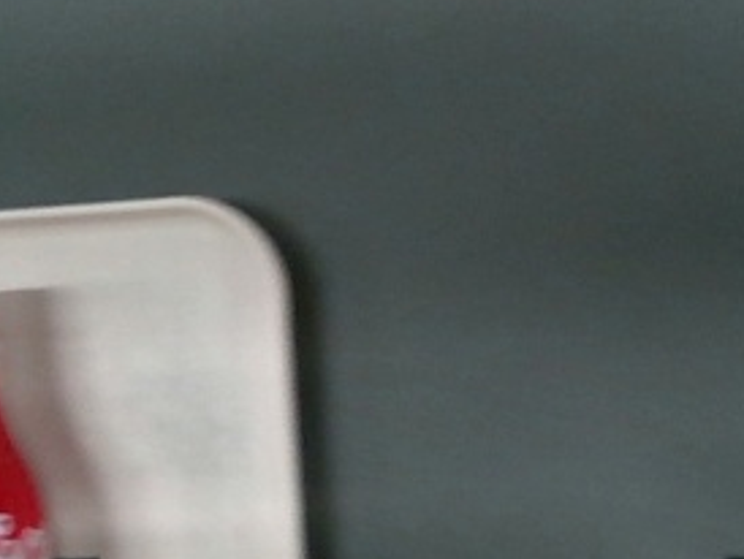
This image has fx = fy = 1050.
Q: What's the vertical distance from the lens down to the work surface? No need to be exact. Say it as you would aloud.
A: thirty-three centimetres
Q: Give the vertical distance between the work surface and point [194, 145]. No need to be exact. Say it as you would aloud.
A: zero centimetres
